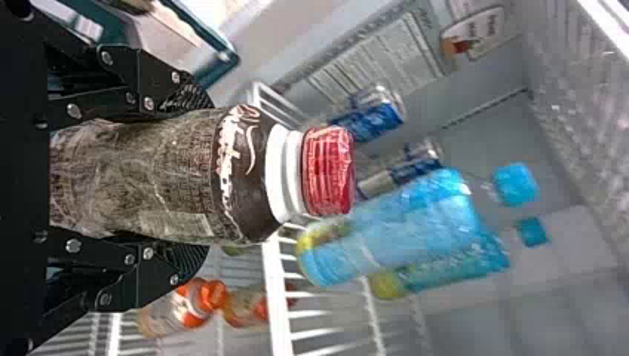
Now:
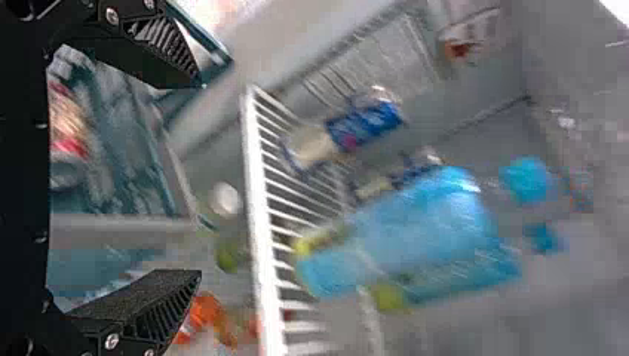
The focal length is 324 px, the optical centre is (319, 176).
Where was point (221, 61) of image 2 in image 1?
[228, 59]
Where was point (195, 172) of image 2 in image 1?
hidden
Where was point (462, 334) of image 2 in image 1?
[456, 318]
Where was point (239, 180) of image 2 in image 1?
hidden
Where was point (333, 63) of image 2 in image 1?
[336, 59]
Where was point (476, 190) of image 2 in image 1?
[468, 193]
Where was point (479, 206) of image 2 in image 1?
[472, 208]
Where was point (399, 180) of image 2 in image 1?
[400, 174]
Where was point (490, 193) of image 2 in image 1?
[482, 195]
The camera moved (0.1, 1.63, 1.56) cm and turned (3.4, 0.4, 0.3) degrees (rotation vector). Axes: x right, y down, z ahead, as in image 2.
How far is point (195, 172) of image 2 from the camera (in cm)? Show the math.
Same point in image 1: hidden, so can't triangulate
Depth by eye ≈ 51.0 cm
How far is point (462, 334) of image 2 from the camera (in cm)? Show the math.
Same point in image 1: (456, 318)
Lens distortion: small
Without the rotation = (456, 318) rotated by (-3.4, -0.4, -0.3) degrees = (458, 340)
Disparity in y = 340 − 334 = 6 px, too small to triangulate
Depth by eye ≈ 46.1 cm
